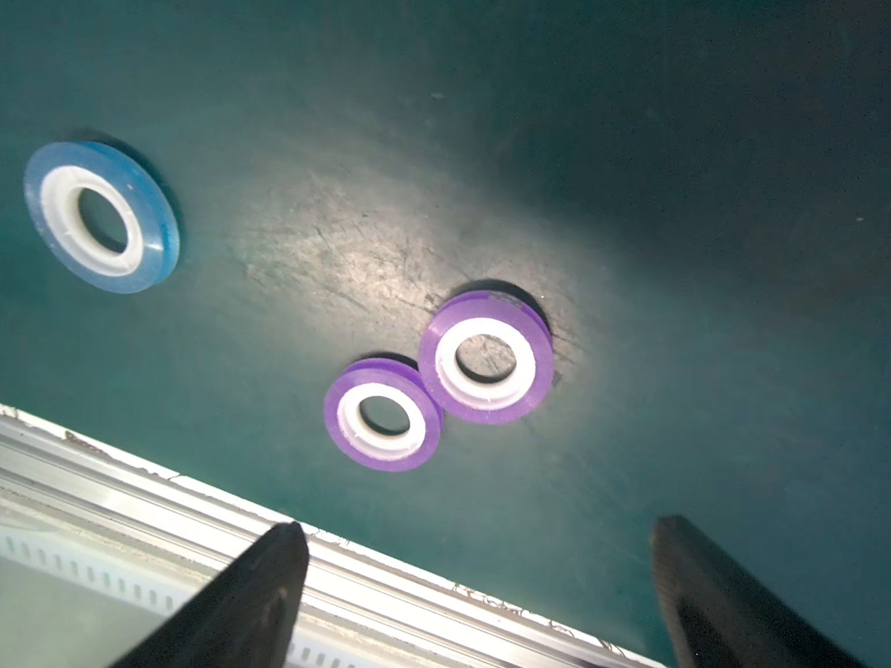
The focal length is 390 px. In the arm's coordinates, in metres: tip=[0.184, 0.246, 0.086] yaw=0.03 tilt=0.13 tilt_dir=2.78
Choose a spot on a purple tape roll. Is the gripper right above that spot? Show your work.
Purple tape roll: pixel (492, 314)
Going straight down, the gripper lands at: (494, 389)
Offset right in the image ≈ -0.001 m
Offset up in the image ≈ 0.032 m
Image right, in the arm's axes = (cos(yaw), sin(yaw)) = (cos(0.03), sin(0.03)) = (1.000, 0.030)
Image up, in the arm's axes = (-sin(yaw), cos(yaw)) = (-0.030, 1.000)
Move = offset right × image right + offset up × image up = -0.001 × (1.000, 0.030) + 0.032 × (-0.030, 1.000) = (-0.002, 0.032) m
Goal = tip + move = (0.184, 0.246) + (-0.002, 0.032) = (0.182, 0.278) m
Distance to move = √((-0.002)² + 0.032²) = 0.032 m
Lined up (within 0.02 m)? 0.032 ≥ 0.02, so no
